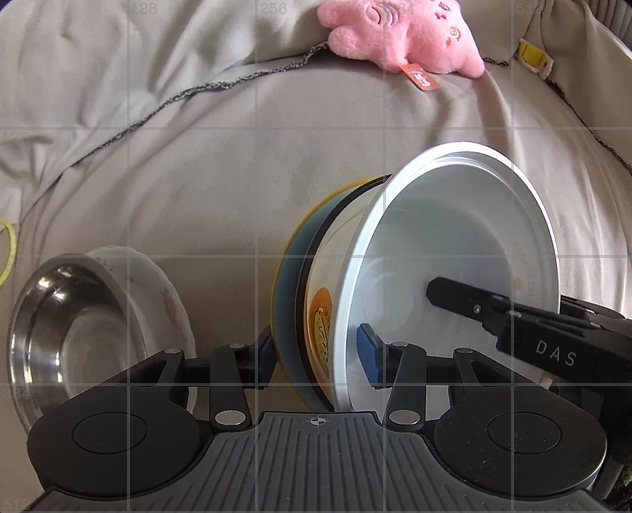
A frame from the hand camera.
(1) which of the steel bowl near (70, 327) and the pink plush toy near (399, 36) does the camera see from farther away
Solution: The pink plush toy sits farther back.
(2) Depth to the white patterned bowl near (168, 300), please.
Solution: The depth is 202 millimeters.
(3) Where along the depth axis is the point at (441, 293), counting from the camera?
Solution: 154 millimeters from the camera.
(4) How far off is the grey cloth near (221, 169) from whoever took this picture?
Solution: The camera is 272 millimeters from the grey cloth near (221, 169).
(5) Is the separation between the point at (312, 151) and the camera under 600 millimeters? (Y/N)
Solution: Y
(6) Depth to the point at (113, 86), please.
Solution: Approximately 275 millimeters.
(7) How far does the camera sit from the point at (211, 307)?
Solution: The point at (211, 307) sits about 223 millimeters away.
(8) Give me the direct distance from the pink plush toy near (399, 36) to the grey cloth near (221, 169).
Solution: Around 284 millimeters, point to point.
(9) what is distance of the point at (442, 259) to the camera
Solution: Estimated at 156 millimeters.
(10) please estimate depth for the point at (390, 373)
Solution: Close to 97 millimeters.
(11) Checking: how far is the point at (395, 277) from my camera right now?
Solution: Depth: 160 millimeters.
